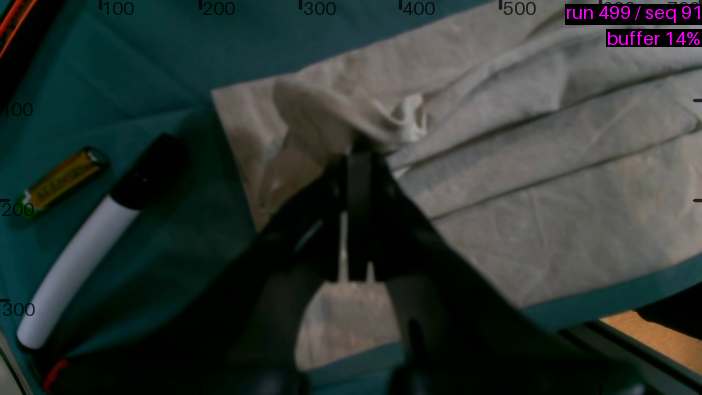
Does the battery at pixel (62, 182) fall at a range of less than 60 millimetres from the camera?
No
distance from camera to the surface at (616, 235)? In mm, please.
Its depth is about 176 millimetres.
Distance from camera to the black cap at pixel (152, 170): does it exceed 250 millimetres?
No
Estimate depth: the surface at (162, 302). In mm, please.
165 millimetres, roughly.
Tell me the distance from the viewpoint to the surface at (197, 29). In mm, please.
Its depth is about 156 millimetres.
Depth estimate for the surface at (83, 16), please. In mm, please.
I'd estimate 152 millimetres.
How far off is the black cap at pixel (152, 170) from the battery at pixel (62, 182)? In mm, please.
About 43 millimetres apart.
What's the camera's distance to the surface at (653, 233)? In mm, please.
Approximately 177 millimetres.
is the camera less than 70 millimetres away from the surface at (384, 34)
No
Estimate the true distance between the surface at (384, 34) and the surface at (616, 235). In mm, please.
It's about 179 millimetres.
